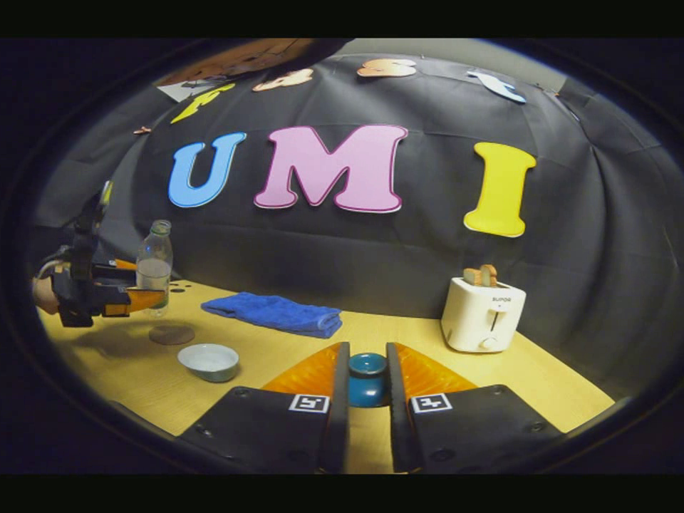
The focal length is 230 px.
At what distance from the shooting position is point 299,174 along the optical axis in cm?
56.7

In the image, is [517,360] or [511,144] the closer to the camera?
[517,360]

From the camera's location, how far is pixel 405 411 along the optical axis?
6.4cm

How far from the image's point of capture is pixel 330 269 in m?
0.599

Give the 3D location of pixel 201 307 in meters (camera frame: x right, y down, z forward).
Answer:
(-0.385, 0.150, 0.515)

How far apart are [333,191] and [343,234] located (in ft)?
0.422

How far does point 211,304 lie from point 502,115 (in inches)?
41.49

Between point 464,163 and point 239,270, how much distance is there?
0.731 meters

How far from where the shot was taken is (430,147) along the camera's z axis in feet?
1.637

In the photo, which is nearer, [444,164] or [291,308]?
[444,164]

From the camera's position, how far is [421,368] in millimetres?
99

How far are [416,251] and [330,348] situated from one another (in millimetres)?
459

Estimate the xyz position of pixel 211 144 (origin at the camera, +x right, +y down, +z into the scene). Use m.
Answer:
(-0.480, -0.447, 0.619)

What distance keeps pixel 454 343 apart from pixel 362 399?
348 millimetres

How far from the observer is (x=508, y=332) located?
1.034ft

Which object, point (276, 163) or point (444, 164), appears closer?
point (444, 164)

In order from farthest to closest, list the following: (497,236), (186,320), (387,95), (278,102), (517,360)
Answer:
(278,102)
(387,95)
(497,236)
(186,320)
(517,360)

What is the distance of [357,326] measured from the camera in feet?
1.696

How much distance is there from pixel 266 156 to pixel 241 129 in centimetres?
20.1

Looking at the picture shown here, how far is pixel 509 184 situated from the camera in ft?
1.461

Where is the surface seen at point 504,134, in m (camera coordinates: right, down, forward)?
(0.452, -0.413, 0.439)

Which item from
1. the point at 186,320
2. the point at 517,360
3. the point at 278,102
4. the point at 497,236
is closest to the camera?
the point at 517,360

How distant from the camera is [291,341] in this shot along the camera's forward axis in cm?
41.7
